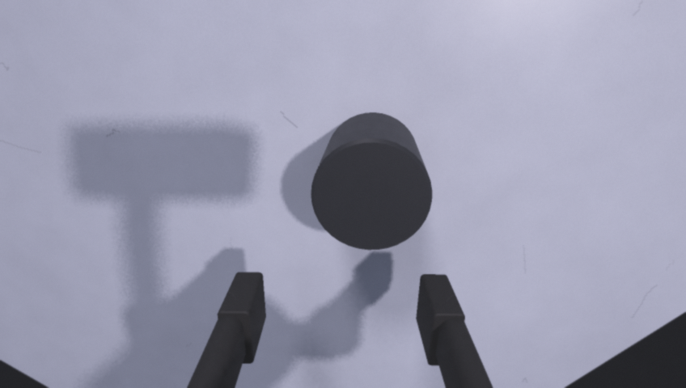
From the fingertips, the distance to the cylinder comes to 5 centimetres.
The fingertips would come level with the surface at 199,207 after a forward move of 6 centimetres.
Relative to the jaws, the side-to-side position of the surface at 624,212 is 14 centimetres right.
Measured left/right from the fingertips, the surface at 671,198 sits 15 centimetres right.
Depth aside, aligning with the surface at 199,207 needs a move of 7 centimetres left and 1 centimetre up.
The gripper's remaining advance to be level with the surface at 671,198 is 4 centimetres.
